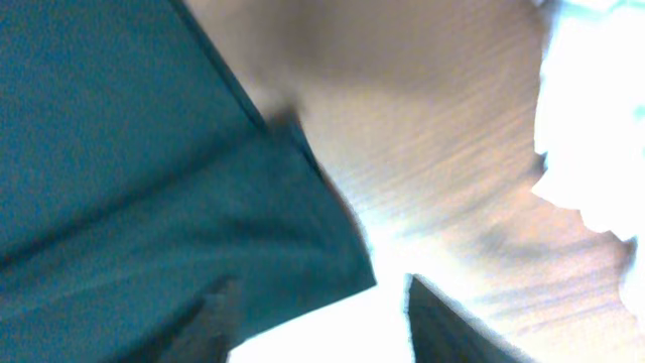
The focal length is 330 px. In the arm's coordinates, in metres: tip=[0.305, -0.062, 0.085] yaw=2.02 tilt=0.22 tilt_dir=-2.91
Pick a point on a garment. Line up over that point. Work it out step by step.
Garment: pixel (166, 196)
Going straight down, the gripper lands at: (311, 199)
Offset right in the picture ≈ -0.088 m
Offset up in the picture ≈ 0.001 m
Picture right, in the arm's axes = (cos(yaw), sin(yaw)) = (cos(2.02), sin(2.02)) = (-0.434, 0.901)
Picture up, in the arm's axes = (-sin(yaw), cos(yaw)) = (-0.901, -0.434)
Move = offset right · picture right + offset up · picture up = -0.088 · (-0.434, 0.901) + 0.001 · (-0.901, -0.434) = (0.037, -0.080) m
Target = tip + move = (0.305, -0.062) + (0.037, -0.080) = (0.342, -0.142) m
Length of the move = √(0.037² + (-0.080)²) = 0.088 m
Lined up before the move (within 0.02 m)? 0.088 ≥ 0.02, so no
